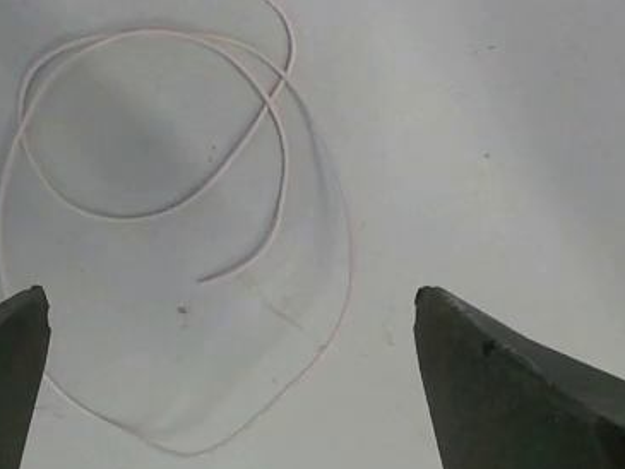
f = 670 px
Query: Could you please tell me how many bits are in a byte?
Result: Eight bits.
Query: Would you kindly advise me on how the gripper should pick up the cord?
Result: Pinch it gently near its free end and lift slowly so the loops don't tangle.
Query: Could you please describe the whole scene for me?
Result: A thin, pale cord lies in loose, overlapping loops on a light grey surface marked with a few small dark specks and faint scuffs. Two dark gripper fingers reach in from the lower left and lower right edges. Nothing is held between them.
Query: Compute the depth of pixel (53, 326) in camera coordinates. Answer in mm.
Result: It's about 242 millimeters away.
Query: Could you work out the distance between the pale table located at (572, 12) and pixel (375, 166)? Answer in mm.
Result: 87 millimeters
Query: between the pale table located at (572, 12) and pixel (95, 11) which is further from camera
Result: Looks like the pale table located at (572, 12).
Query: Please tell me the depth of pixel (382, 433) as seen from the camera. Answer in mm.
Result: Estimated at 283 millimeters.
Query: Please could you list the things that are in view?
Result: I can see a thin pale cord, two dark gripper fingers, and a light grey surface with small dark specks.
